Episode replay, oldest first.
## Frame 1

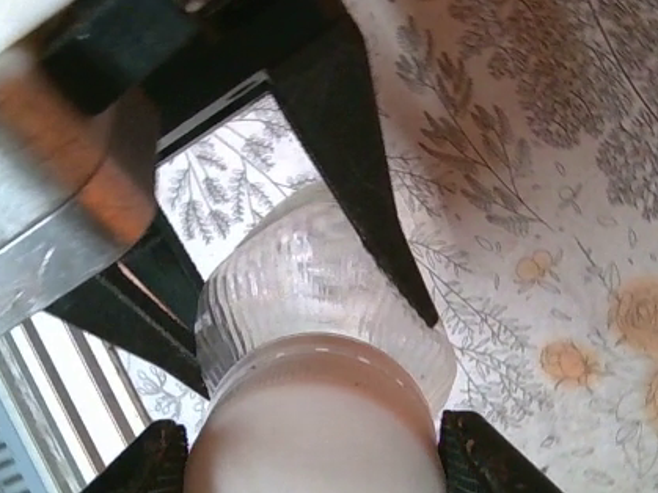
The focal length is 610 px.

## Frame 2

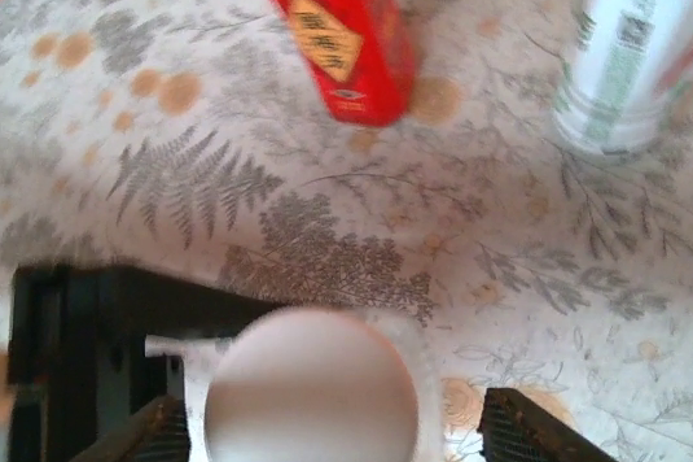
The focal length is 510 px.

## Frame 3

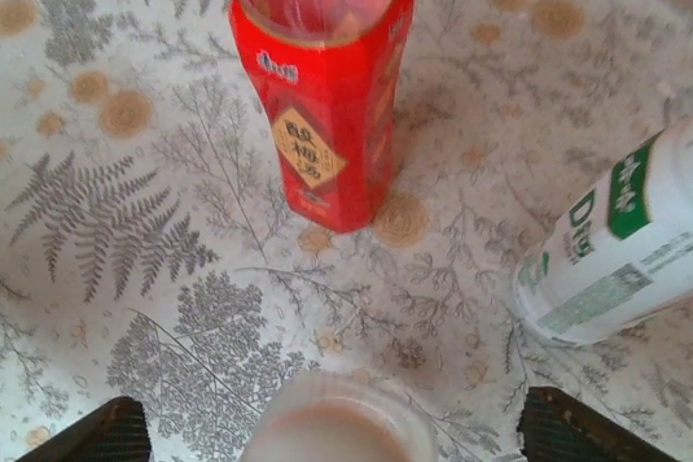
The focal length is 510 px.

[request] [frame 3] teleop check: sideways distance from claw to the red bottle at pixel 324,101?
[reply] Left 3 mm.
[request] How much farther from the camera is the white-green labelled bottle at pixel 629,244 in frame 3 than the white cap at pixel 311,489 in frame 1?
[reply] 96 mm.
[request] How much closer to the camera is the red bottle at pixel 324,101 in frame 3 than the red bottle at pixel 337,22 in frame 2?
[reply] 70 mm.
